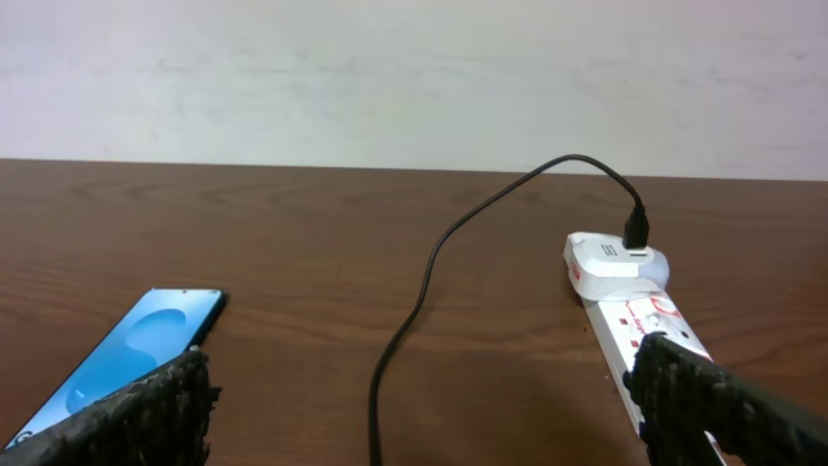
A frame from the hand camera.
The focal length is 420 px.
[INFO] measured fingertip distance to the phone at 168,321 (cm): 31.9
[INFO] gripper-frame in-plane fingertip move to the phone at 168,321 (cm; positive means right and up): [-19.9, -13.8]
